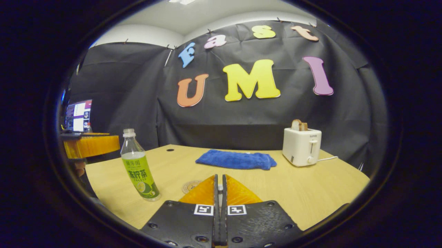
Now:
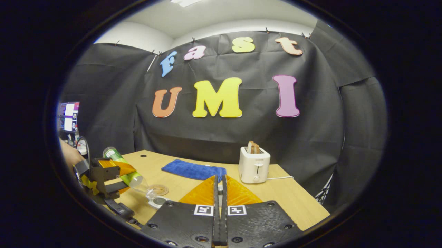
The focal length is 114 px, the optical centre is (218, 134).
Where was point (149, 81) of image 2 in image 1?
[169, 73]
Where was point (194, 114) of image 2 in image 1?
[227, 98]
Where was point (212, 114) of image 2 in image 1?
[248, 96]
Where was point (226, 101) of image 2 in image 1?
[261, 82]
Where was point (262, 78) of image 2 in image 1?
[292, 59]
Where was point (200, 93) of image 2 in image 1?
[230, 76]
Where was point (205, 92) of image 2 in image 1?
[237, 74]
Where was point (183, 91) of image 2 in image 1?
[210, 77]
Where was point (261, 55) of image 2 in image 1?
[284, 40]
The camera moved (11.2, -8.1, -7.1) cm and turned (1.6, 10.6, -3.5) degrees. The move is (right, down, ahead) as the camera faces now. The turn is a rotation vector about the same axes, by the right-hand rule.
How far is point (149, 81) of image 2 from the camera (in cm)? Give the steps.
In image 1: (169, 73)
Lens distortion: too large to triangulate
Depth ≈ 95.8 cm
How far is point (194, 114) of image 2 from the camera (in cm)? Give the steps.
In image 1: (227, 98)
Lens distortion: too large to triangulate
Depth ≈ 77.3 cm
